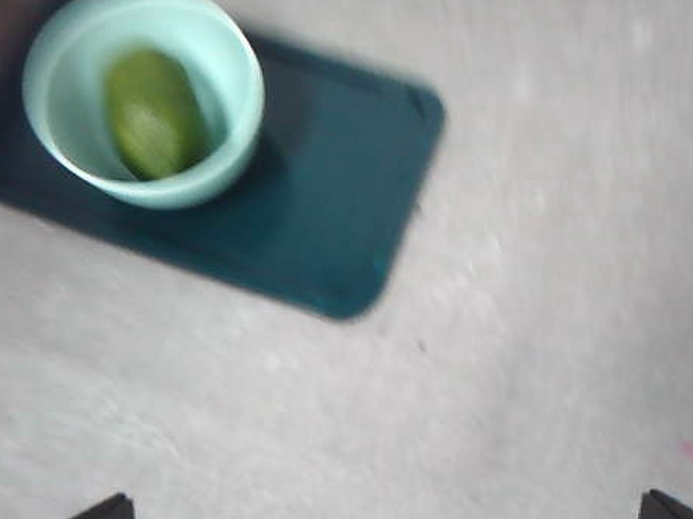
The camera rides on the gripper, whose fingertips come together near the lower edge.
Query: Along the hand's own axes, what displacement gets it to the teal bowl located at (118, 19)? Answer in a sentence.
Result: Go 5.8 inches left, 4.1 inches up and 12.5 inches forward.
